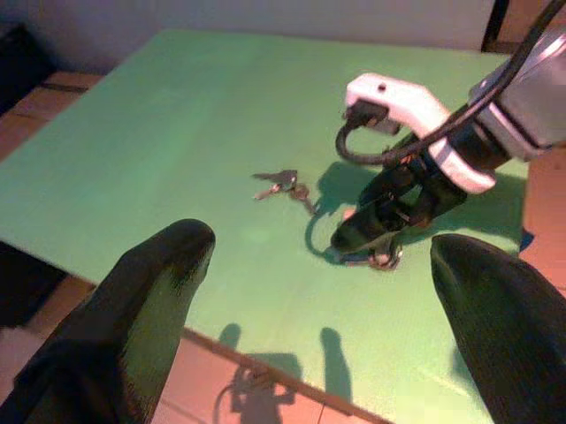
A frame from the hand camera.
Question: Roughly how far is the surface at (381, 294) from the keys located at (284, 183) in the actual scene? No need to be exact.
Answer: About 6 inches

Question: Tell me how far into the scene the keys located at (284, 183) sits, measured from the camera. No need to be exact.
Answer: About 15 inches

Question: What distance is the surface at (43, 151) from the camera at? No need to be exact.
Answer: About 18 inches

Question: Camera-wise, the surface at (176, 284) or the surface at (313, 108), which is closer?
Answer: The surface at (176, 284)

